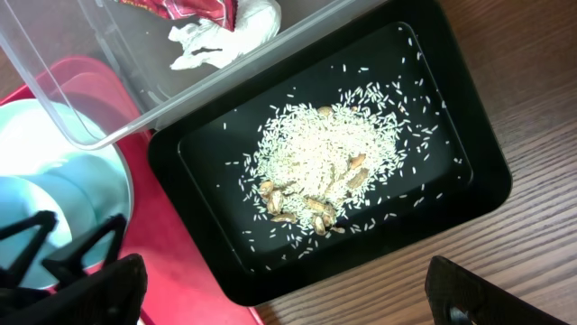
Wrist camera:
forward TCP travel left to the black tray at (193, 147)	20.1 centimetres
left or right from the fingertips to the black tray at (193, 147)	Left
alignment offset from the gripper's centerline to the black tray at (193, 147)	Left by 9.4 centimetres; down by 3.8 centimetres
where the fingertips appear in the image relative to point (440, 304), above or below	Above
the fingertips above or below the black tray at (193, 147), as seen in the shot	Below
